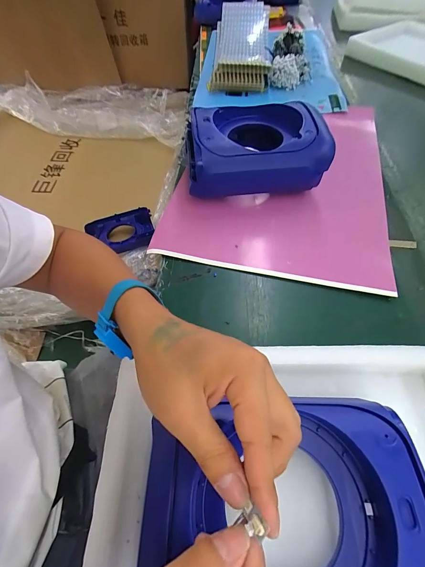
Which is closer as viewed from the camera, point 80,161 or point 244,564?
point 244,564

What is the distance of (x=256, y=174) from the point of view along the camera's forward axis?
1.510ft

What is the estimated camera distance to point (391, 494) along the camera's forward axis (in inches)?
8.60

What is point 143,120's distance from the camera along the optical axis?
4.356 ft

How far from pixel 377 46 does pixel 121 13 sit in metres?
1.192

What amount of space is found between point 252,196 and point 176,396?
41.2 centimetres

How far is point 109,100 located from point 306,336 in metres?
1.657

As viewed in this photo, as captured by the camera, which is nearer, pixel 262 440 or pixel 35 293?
pixel 262 440

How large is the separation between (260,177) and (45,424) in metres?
0.459

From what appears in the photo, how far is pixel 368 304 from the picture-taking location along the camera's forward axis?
0.396 meters

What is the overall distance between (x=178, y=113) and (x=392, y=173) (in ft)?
3.768

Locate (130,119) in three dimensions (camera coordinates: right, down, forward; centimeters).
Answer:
(-38.6, -76.8, 134.9)

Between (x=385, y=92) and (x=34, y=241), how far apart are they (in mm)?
1066

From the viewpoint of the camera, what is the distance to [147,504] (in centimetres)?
24.8

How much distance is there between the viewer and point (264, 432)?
6.26 inches

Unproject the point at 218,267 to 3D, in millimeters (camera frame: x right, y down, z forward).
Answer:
(9, -25, 431)

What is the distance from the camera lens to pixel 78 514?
35.3 centimetres

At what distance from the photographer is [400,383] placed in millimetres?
315

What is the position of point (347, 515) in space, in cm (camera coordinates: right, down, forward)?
(11.2, 19.1, 23.8)

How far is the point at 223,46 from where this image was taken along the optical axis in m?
0.869

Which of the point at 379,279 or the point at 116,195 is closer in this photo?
the point at 379,279

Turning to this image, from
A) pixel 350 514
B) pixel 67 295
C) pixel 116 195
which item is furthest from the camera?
pixel 116 195

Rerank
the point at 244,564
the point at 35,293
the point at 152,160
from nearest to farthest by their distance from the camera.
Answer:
1. the point at 244,564
2. the point at 35,293
3. the point at 152,160
